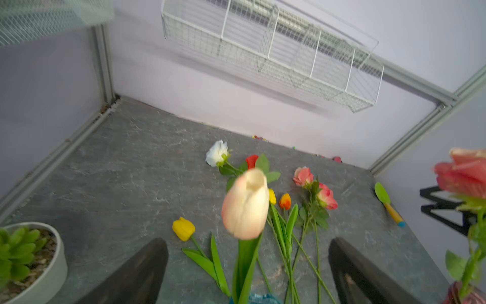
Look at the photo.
<question>If a background remover erased everything farther away than the nearer of the yellow tulip located at (183,227) and the pinkish-red bloom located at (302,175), would the yellow tulip located at (183,227) survive?
(A) yes
(B) no</question>
<answer>A</answer>
<question>To slide the yellow tulip located at (183,227) toward the pinkish-red bloom, which way do I push it, right or left, from the camera's view?
(A) left
(B) right</question>
<answer>B</answer>
<question>To avoid crossing, the arm entering from the image's right edge should take which object, the pinkish-red bloom or the yellow tulip located at (183,227)?
(A) the yellow tulip
(B) the pinkish-red bloom</question>
<answer>B</answer>
